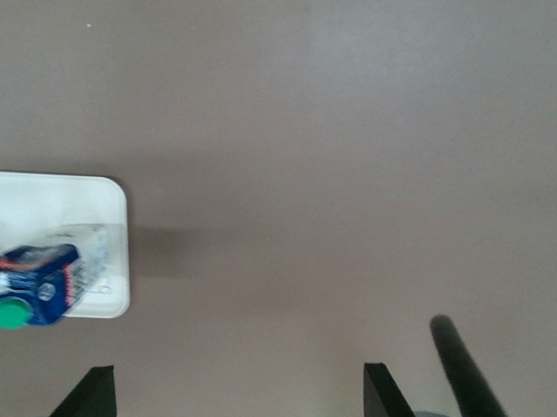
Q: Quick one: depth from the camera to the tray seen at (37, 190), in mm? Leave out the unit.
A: 587
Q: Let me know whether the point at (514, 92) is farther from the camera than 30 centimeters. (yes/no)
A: Yes
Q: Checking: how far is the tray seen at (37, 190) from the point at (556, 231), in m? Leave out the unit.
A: 0.768
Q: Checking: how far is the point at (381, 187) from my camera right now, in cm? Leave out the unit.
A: 61.2
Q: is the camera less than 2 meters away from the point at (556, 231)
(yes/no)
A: Yes
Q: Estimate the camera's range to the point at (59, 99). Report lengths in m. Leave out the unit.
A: 0.559
